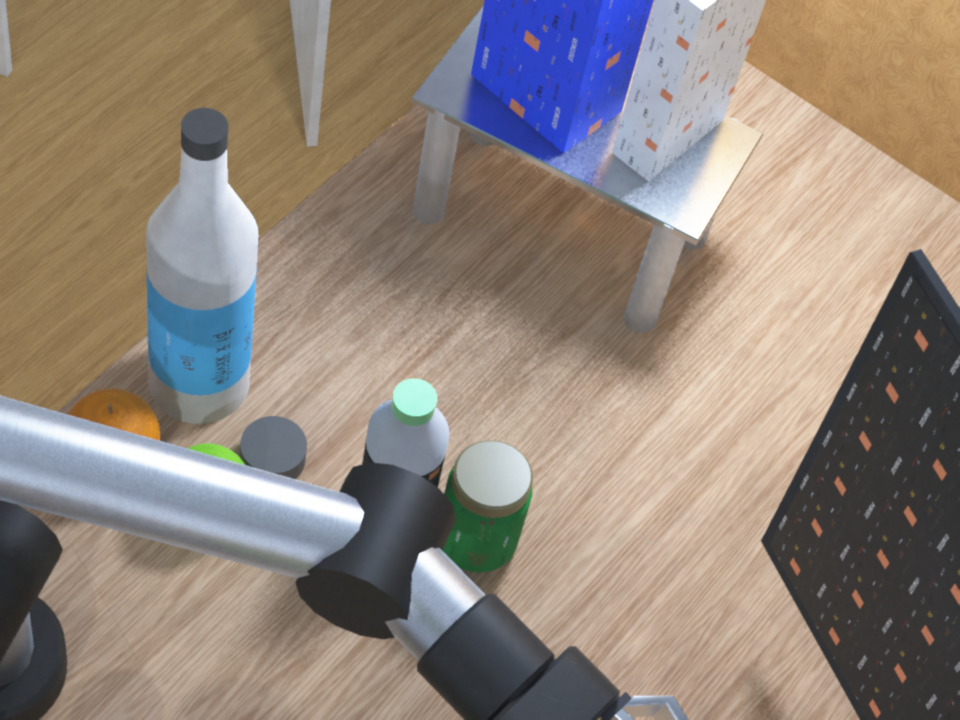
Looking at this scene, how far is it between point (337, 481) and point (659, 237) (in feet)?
0.99

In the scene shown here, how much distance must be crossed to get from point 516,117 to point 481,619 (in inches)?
17.56

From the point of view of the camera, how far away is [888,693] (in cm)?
129.6

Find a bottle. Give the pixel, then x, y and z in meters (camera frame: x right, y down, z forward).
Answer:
[201,282], at (-0.188, -0.052, 1.349)

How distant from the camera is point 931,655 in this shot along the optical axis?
1230mm

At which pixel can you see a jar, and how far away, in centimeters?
(487, 505), 138.2 centimeters

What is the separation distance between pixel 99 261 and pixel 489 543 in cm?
131.8

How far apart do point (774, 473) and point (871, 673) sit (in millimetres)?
261

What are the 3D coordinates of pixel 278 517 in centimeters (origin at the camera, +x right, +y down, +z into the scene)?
(-12.4, 9.7, 122.7)

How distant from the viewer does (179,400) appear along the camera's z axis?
1477mm

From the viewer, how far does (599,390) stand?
1.56m

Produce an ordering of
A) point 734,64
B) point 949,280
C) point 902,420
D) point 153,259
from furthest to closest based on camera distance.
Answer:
point 949,280 > point 734,64 > point 153,259 > point 902,420

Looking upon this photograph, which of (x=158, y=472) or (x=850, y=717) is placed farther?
(x=850, y=717)

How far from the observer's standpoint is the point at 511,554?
145.7 centimetres

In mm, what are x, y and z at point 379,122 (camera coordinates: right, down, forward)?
(-141, -332, 2799)

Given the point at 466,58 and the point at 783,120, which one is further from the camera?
the point at 783,120

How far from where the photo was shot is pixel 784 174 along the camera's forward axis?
170.9 centimetres

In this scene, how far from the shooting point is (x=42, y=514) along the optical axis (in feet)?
4.73

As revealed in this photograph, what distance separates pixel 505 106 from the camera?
60.15 inches
